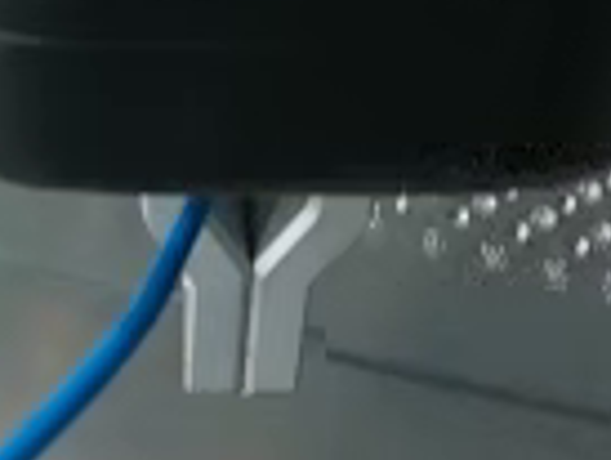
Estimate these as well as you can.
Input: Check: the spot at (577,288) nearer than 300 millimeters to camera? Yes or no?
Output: no
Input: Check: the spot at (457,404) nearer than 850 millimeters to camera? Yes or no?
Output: yes
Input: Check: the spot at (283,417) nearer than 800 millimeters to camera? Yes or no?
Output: yes
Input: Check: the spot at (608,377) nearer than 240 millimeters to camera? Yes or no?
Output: no
